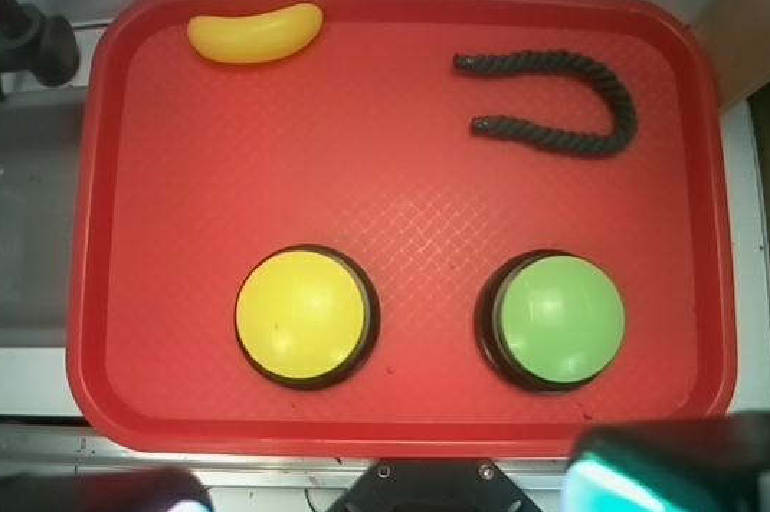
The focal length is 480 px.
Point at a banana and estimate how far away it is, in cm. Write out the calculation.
Location: (256, 35)
Opposite edges: (191, 44), (321, 28)
Span in pixels = sqrt((321 - 191)^2 + (44 - 28)^2) = 131 px
Actual span ≈ 8.6 cm
Depth = focal length * actual span / span in pixels = 480 * 8.6 / 131 = 31.5 cm
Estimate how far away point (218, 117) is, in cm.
30.1
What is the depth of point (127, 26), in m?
0.298
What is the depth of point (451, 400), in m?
0.290
